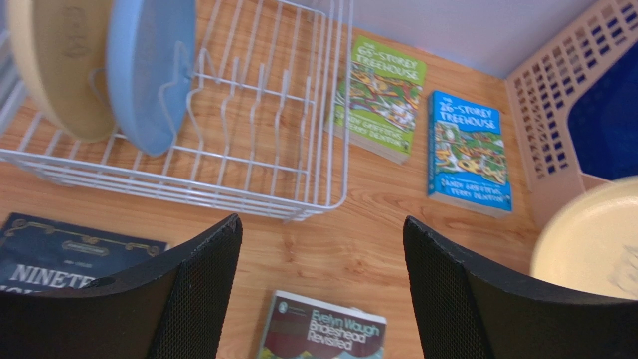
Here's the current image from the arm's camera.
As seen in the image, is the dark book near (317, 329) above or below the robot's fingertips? below
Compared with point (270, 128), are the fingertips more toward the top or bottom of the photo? bottom
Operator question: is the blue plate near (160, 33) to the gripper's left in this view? yes
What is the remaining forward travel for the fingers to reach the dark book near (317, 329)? 17 mm
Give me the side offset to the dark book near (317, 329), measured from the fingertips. 5 mm left
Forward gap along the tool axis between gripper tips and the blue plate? 218 mm
